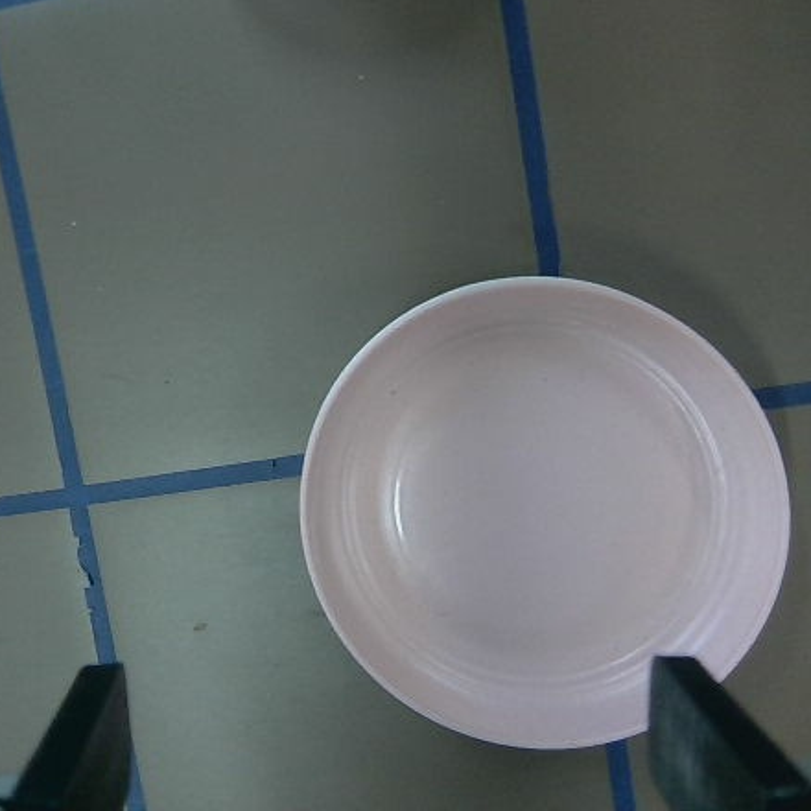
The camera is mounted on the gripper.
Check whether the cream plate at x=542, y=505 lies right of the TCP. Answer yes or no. Yes
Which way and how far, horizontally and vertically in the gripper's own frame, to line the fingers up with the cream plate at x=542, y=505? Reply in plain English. Move 8.9 centimeters right and 3.0 centimeters down.
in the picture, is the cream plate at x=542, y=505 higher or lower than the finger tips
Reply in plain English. The cream plate at x=542, y=505 is higher in the picture.
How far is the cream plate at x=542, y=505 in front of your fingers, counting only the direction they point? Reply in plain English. About 23.0 centimeters.
